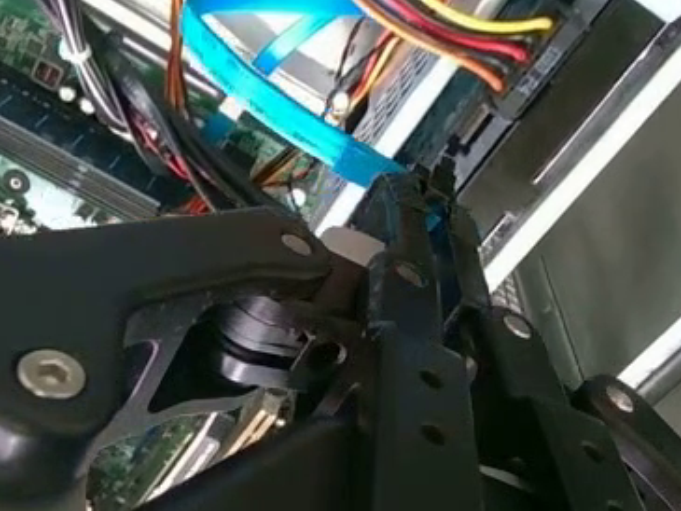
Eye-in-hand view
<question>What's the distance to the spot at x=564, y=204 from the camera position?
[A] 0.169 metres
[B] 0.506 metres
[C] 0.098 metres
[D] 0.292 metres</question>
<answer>A</answer>
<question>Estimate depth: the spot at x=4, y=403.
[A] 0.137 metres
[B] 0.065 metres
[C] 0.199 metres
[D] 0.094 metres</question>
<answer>B</answer>
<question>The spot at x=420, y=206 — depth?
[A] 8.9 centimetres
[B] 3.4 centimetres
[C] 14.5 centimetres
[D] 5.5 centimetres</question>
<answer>C</answer>
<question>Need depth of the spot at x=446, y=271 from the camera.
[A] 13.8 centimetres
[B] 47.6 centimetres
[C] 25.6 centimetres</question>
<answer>A</answer>
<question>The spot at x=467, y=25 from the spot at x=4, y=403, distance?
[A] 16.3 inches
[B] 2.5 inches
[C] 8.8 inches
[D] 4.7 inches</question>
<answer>D</answer>
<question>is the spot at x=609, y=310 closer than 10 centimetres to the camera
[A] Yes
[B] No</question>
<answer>B</answer>
